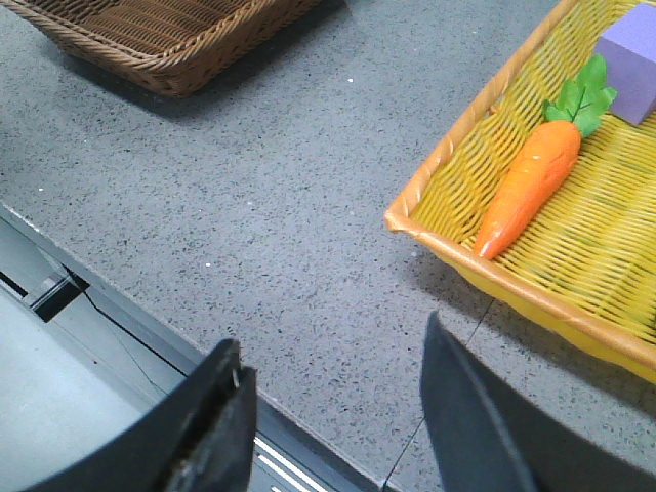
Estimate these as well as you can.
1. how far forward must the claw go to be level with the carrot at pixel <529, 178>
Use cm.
That'd be 24.7 cm.
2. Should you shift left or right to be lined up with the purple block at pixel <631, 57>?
Hmm, right.
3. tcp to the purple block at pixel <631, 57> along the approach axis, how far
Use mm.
Estimated 313 mm.
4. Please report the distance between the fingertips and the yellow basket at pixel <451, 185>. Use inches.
9.6 in away.
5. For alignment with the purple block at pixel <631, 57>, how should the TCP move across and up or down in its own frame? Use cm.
Move the gripper 22.8 cm to the right and 6.1 cm up.
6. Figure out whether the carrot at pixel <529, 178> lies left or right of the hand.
Should be right.
